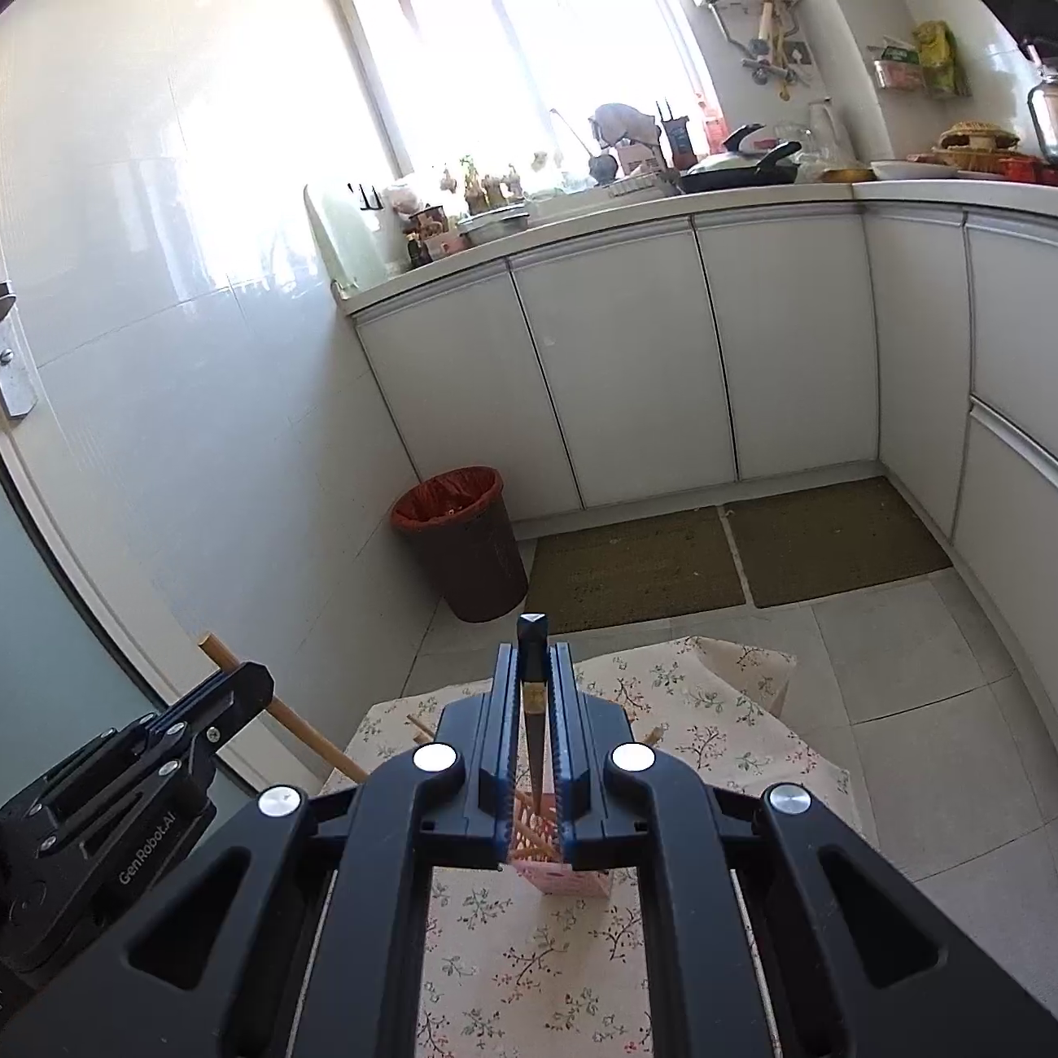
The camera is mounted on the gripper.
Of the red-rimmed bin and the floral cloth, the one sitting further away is the red-rimmed bin.
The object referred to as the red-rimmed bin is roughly 37.0cm long.
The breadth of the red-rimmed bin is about 22.1cm.
